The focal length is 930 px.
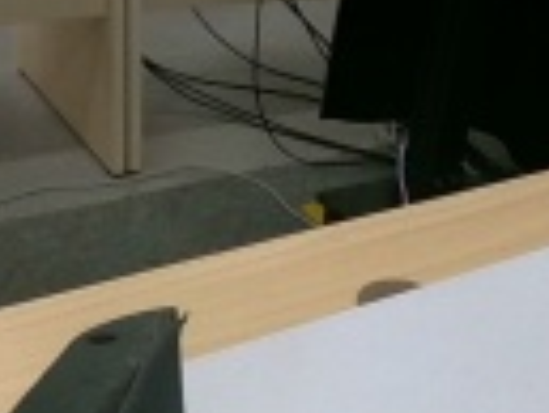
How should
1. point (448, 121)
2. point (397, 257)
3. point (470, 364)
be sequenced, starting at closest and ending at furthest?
point (470, 364) < point (397, 257) < point (448, 121)

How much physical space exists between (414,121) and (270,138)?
478 millimetres

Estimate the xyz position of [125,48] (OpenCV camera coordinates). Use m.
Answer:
(-0.267, -0.286, 1.785)

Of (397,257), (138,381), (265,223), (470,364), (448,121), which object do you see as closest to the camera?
(138,381)

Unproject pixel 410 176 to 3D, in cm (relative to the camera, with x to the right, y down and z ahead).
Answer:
(26.5, -5.6, 176.7)

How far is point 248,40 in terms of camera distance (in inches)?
100.23

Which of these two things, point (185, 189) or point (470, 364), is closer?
point (470, 364)

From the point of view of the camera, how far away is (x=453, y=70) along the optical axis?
5.323 ft

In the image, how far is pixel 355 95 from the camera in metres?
1.778

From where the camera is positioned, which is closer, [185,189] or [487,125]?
[487,125]

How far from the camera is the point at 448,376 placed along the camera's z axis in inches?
16.51

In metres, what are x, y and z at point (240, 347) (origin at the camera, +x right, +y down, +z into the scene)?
(-0.015, 0.065, 0.428)

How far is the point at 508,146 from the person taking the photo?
168.9cm

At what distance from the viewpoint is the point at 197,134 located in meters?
2.098

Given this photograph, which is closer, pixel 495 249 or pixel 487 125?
pixel 495 249

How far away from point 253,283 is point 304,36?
2.123m

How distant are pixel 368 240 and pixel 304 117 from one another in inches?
65.95

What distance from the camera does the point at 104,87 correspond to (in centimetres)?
185.6

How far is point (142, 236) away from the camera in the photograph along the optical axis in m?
1.737

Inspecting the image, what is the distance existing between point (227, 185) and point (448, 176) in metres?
0.457

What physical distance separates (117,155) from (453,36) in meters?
0.717

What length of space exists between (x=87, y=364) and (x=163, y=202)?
176.4 cm

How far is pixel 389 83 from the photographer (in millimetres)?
1750
